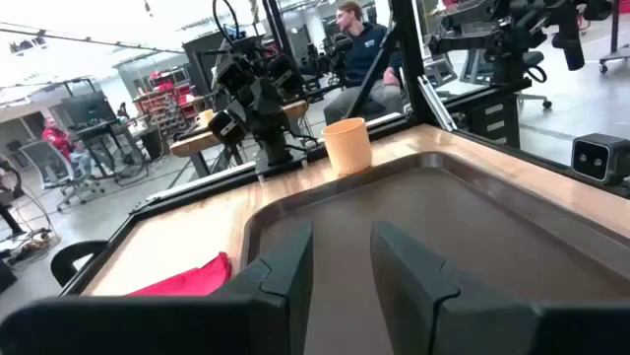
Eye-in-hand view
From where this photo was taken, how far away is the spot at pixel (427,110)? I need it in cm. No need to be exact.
75
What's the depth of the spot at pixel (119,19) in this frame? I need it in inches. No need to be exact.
177
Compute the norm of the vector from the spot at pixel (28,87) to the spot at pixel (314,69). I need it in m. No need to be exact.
4.66
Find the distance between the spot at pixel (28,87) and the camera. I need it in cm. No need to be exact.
442
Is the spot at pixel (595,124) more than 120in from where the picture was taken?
Nope
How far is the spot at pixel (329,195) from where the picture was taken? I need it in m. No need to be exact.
0.56
